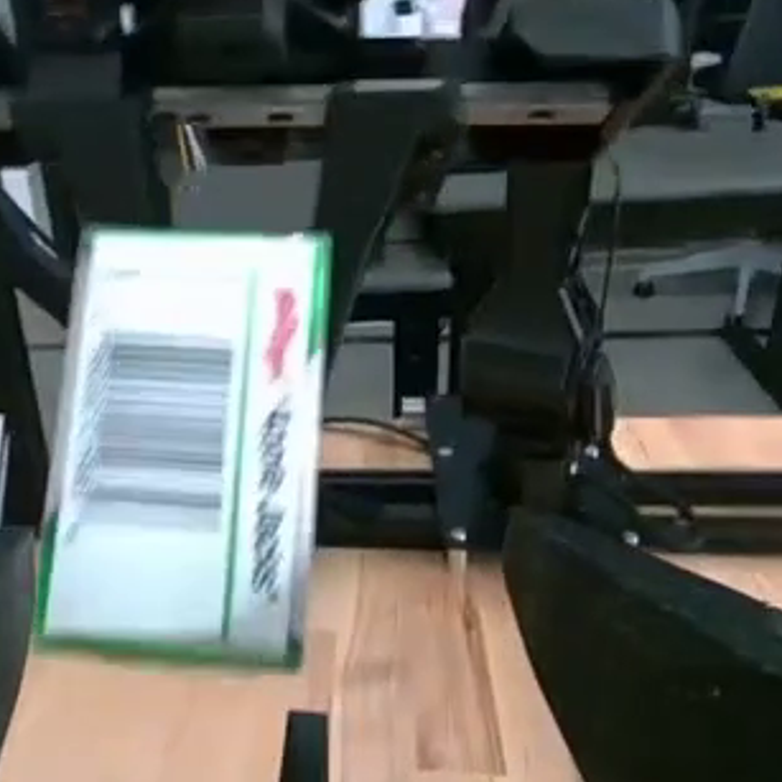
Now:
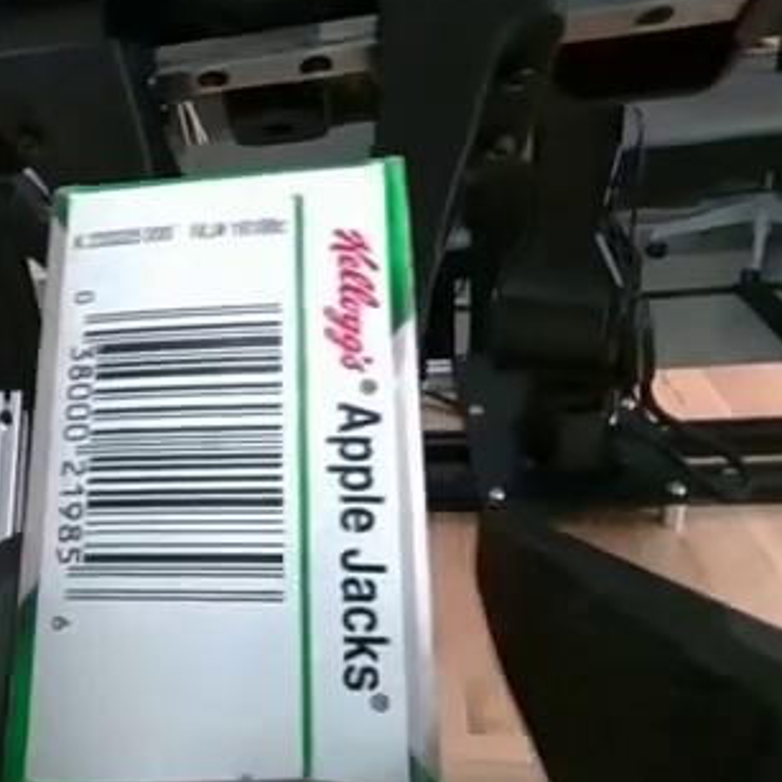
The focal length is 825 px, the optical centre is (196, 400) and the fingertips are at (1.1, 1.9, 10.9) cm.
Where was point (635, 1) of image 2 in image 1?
[526, 103]
